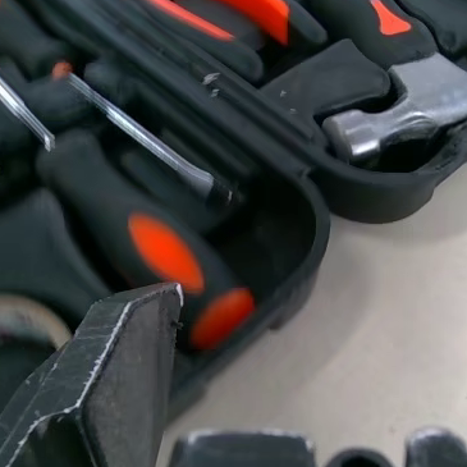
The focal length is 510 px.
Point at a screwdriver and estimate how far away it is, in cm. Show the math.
Pixel: (145, 242)
Edges: (112, 266), (167, 214)
Apparent size = √((167 − 112)² + (266 − 214)²) = 76 px
Real size ≈ 2.2 cm
Depth = focal length × real size ÷ apparent size = 510 × 2.2 ÷ 76 = 14.8 cm
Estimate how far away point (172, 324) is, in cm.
10.0
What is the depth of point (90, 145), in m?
0.17
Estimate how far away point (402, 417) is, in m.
0.15
